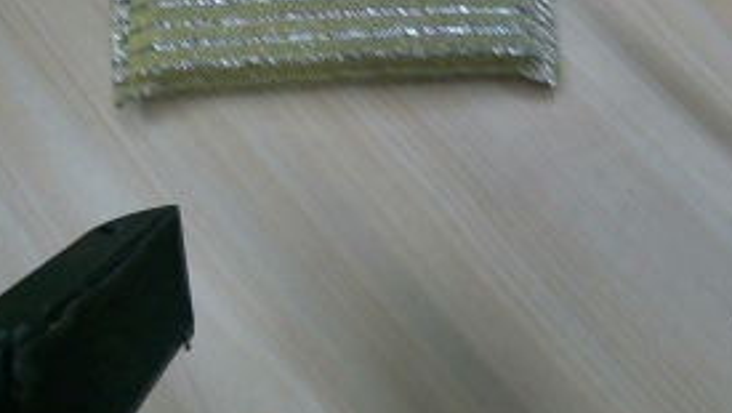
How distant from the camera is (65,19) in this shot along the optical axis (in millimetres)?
189

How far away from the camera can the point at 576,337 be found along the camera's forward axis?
149mm

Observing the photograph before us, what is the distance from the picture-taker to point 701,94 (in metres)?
0.16

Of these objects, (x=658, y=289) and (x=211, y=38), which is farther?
(x=211, y=38)

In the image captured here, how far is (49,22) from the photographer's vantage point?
190mm

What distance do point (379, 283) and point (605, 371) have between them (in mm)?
64

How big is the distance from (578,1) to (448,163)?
0.218ft

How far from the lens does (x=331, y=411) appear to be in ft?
0.50

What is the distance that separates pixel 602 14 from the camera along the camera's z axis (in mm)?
169

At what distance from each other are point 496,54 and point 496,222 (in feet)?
0.16

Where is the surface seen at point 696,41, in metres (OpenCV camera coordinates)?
(0.099, -0.050, 0.164)

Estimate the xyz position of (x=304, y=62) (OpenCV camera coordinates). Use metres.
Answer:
(-0.018, -0.043, 0.176)

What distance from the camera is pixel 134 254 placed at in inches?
3.02

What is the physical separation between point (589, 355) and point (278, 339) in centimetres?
8.2

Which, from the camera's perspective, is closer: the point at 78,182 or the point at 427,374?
the point at 427,374

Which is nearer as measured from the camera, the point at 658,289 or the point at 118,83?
the point at 658,289

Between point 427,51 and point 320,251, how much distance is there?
6.7 cm

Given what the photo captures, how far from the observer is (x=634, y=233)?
0.504ft

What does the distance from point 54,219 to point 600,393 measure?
0.16 meters

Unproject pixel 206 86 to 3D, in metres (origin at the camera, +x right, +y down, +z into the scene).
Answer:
(-0.047, -0.036, 0.177)

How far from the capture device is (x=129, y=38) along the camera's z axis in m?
0.18
